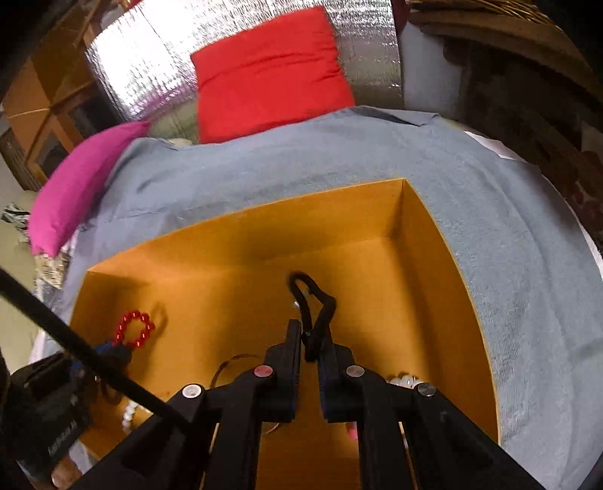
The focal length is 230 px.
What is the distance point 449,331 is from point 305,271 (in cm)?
12.0

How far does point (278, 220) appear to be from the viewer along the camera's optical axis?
167 millimetres

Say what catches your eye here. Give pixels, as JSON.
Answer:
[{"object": "black cord bracelet", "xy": [313, 297]}]

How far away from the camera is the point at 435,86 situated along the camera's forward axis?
506 millimetres

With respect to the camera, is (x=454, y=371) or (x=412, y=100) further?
(x=412, y=100)

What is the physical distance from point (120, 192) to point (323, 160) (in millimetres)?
409

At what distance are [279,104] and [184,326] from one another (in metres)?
0.483

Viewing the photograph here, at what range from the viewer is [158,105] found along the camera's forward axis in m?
0.547

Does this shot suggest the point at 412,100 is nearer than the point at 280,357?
No

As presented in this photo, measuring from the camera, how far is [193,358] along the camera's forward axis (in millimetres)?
169

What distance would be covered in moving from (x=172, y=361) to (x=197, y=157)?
15.20 inches

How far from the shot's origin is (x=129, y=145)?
364 millimetres

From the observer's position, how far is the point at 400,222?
170 mm

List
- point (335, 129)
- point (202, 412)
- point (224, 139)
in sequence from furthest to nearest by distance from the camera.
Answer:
1. point (224, 139)
2. point (335, 129)
3. point (202, 412)

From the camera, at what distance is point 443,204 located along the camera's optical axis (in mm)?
192

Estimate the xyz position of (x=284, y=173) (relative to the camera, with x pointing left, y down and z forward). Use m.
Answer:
(0.027, -0.119, 0.282)

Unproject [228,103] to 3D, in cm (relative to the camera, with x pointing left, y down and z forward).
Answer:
(18.6, -39.5, 43.9)

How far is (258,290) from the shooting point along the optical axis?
0.624 feet
